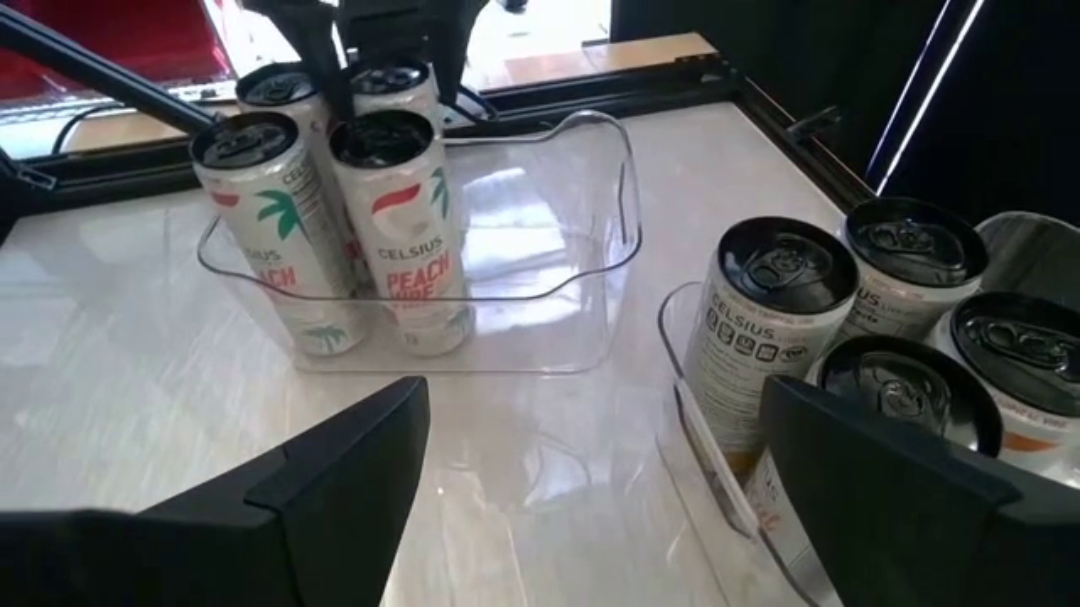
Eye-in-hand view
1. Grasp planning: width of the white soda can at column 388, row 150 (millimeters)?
52 mm wide.
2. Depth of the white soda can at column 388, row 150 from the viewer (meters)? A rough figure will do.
About 0.28 m from the camera.
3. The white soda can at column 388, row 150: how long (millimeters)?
I'd guess 162 mm.
